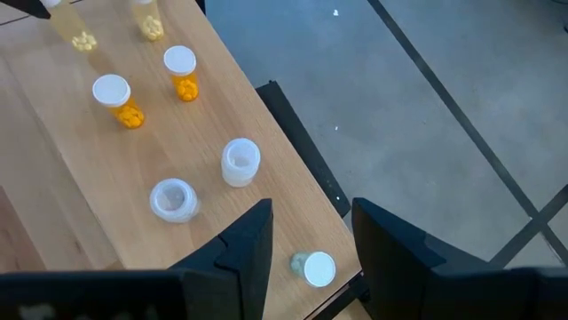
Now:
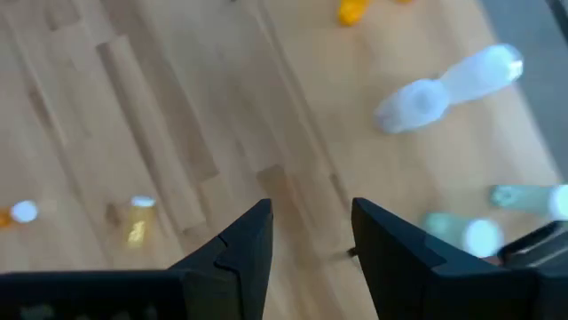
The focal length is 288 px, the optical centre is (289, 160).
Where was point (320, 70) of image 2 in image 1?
[105, 174]
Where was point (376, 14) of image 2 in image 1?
[162, 115]
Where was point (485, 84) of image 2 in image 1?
[238, 172]
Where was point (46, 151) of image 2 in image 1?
out of view
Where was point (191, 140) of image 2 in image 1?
[16, 252]
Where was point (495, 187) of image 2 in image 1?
[293, 256]
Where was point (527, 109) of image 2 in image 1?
[313, 179]
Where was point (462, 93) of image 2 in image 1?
[235, 179]
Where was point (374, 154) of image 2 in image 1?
[167, 247]
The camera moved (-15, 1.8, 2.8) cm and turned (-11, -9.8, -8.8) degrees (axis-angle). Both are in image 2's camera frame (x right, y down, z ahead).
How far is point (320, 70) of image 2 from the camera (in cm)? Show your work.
Match in image 1: (105, 174)
Lens distortion: small
Corrected for the turn = (105, 174) rotated by (11, 9.8, 8.8) degrees = (170, 97)
Shift in x = 170 - 320 = -150 px
Pixels from centre = 170 - 289 = -119 px
Depth = (focal length · move right - pixels from centre · move ahead) / shift = (288 · (-15) - (-119) · 2.8) / (-150) = (-4320 - (-333.2)) / (-150) = -3986.8 / (-150) = 26.6 cm
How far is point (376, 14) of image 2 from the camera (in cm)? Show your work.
Match in image 1: (162, 115)
Lens distortion: small
Corrected for the turn = (162, 115) rotated by (11, 9.8, 8.8) degrees = (224, 45)
Shift in x = 224 - 376 = -152 px
Pixels from centre = 224 - 289 = -65 px
Depth = (focal length · move right - pixels from centre · move ahead) / shift = (288 · (-15) - (-65) · 2.8) / (-152) = (-4320 - (-182)) / (-152) = -4138 / (-152) = 27.2 cm
